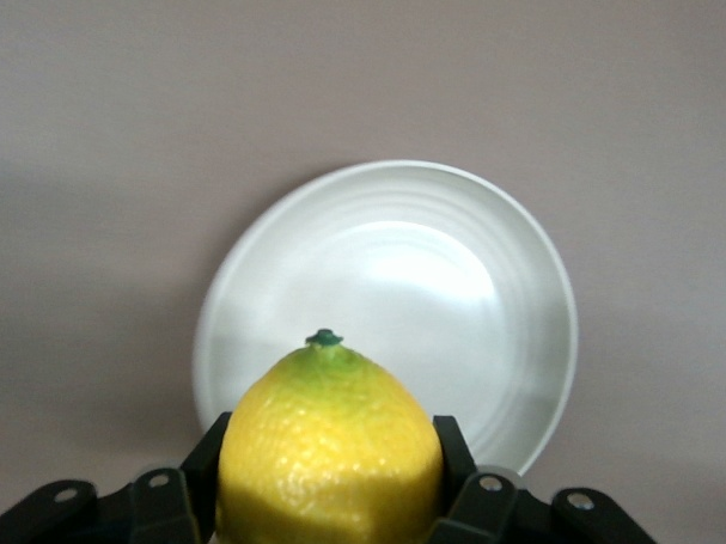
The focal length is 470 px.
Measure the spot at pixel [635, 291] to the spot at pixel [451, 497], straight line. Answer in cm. About 23.0 cm, straight-line.
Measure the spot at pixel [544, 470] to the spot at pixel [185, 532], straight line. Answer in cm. About 26.6 cm, straight-line.
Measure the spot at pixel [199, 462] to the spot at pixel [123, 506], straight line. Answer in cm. About 2.0 cm, straight-line.
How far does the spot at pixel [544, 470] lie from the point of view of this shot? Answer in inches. Around 11.6 in.
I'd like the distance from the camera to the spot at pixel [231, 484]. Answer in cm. Looks like 11.0 cm.
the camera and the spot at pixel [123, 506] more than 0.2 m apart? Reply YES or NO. NO
